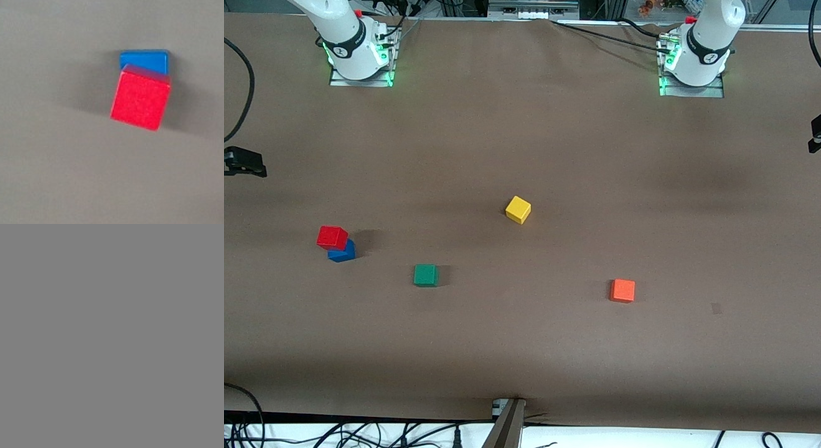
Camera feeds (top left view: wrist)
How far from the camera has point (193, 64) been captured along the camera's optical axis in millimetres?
504

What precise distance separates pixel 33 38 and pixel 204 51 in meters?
0.197

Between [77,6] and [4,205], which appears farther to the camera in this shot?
[4,205]

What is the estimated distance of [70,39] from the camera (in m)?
0.518

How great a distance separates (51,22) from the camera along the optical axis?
51.7 centimetres

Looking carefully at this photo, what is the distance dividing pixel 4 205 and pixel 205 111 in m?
0.293

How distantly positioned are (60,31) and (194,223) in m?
0.289

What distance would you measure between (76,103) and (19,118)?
0.075 m

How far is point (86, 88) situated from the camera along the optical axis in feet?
1.732

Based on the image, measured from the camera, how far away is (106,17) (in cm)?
50.8

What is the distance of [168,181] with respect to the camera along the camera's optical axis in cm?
53.9

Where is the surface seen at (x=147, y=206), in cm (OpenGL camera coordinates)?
(4.6, -12.3, -55.0)

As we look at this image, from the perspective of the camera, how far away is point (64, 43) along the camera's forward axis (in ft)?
1.708

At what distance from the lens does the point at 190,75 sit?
508 mm

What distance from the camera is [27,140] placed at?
0.553m

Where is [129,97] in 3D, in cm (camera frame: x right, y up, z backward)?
(1.8, 1.3, -42.5)

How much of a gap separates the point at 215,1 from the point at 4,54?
25.0 centimetres

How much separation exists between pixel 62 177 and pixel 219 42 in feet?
0.834

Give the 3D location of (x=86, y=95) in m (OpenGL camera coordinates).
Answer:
(-0.030, 0.019, -0.530)
